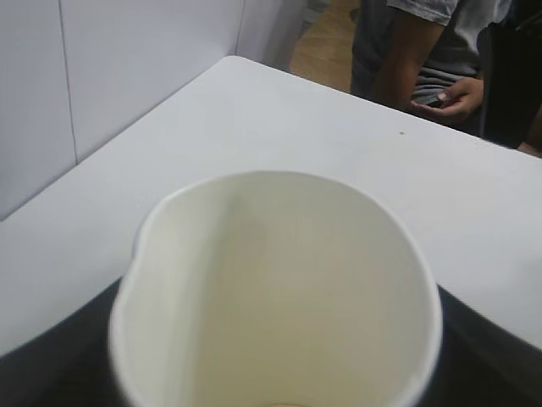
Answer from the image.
**With the surface at (35, 385) as zero, what's the depth of the surface at (17, 136)?**
That's about 31.0 cm.

**Estimate the distance that separates the surface at (328, 105) and the surface at (35, 385).**
That's roughly 59.9 cm.

**Please give distance of the surface at (118, 386) from the surface at (159, 65).**
About 49.6 cm, straight-line.

**Is the separation between the surface at (113, 258) and the camera under 30 cm? Return a boolean.**
False

**Distance of the surface at (328, 105) from the lens?**
It's 63.4 cm away.

**For this image, determine the depth of the surface at (118, 386).**
Maybe 9.0 cm.

**What's the as-the-crow-flies distance from the surface at (122, 101) to the surface at (17, 136)?**
About 13.4 cm, straight-line.

